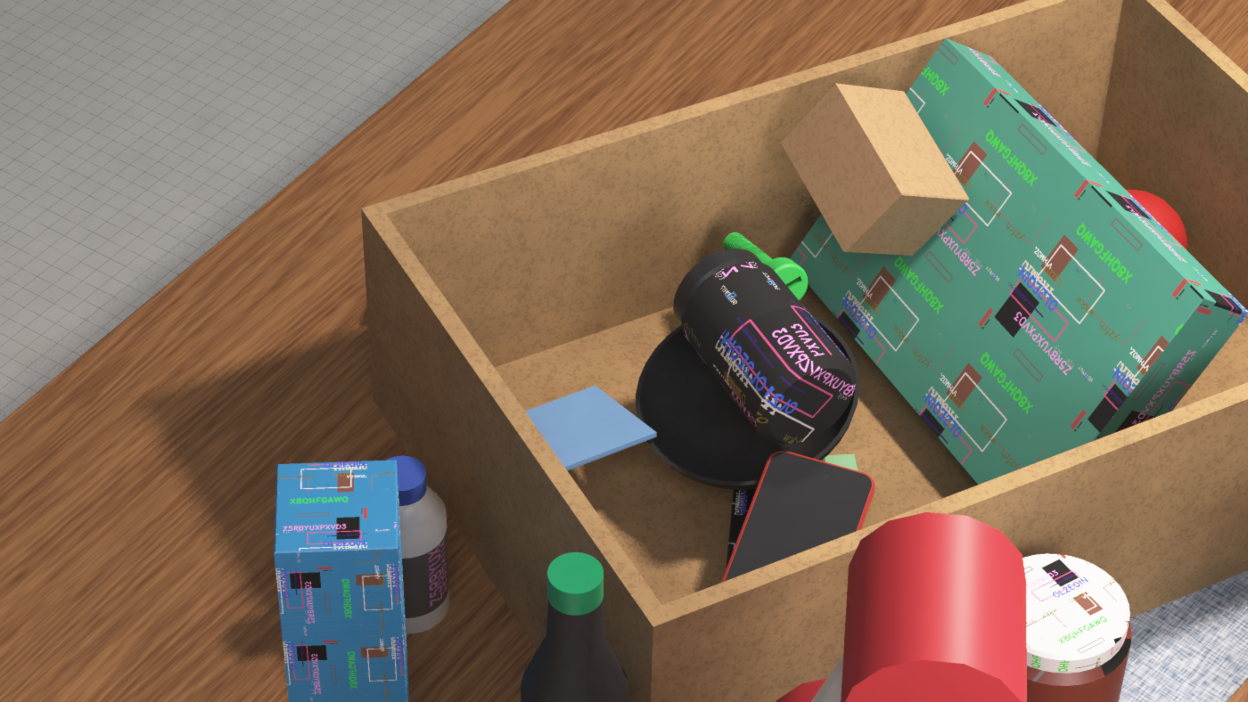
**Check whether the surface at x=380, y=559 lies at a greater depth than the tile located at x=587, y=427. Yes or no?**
No.

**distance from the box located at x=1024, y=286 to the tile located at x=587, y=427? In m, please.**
I'd say 0.30 m.

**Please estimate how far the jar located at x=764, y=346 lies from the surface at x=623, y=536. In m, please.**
My estimate is 0.17 m.

